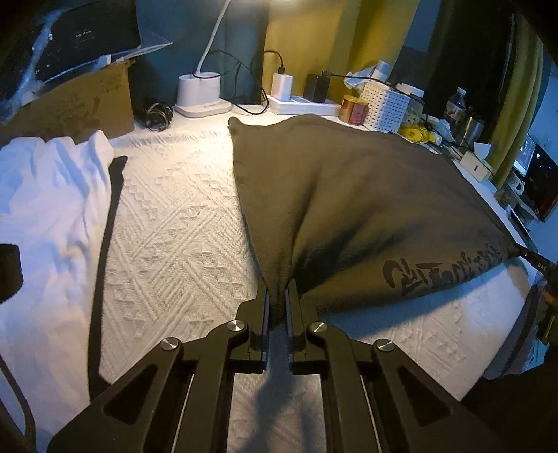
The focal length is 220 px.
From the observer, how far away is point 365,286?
0.441 feet

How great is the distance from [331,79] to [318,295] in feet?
1.712

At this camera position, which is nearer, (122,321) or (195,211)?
(122,321)

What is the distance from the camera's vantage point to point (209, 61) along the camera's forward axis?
31.7cm

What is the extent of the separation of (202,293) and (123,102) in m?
0.324

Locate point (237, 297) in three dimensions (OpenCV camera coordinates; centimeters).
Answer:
(-2.8, 4.7, 14.3)

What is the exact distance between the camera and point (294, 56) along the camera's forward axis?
1.143 ft

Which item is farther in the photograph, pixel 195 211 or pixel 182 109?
pixel 182 109

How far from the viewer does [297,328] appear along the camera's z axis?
78 mm

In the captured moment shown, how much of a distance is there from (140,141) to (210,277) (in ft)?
0.806

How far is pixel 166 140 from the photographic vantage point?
10.26 inches

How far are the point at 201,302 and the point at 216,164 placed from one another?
0.167 m

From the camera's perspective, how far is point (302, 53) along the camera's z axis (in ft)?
1.125

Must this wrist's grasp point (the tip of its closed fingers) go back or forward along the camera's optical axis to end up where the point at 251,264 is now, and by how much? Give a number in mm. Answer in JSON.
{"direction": "forward", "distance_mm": 33}

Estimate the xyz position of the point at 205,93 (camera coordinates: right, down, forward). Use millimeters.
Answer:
(-142, -271, 345)

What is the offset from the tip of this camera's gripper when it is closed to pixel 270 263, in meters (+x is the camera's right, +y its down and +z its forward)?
(-0.004, -0.015, -0.001)

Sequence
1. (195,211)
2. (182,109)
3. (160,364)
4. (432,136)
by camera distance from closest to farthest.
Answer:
1. (160,364)
2. (195,211)
3. (182,109)
4. (432,136)

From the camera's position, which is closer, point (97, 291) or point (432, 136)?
point (97, 291)

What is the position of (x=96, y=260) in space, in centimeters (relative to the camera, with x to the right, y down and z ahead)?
(-14.1, 2.4, 12.2)

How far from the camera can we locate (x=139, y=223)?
0.544ft

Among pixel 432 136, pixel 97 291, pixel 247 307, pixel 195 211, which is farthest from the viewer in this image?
pixel 432 136

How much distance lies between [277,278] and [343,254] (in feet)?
0.179

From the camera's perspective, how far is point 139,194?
0.620ft

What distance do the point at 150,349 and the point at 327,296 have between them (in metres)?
0.122

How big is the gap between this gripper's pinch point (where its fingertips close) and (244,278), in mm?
33

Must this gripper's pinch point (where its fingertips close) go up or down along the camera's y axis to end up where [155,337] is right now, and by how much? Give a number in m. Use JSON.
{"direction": "down", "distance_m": 0.035}

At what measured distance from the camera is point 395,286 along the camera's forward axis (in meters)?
0.137
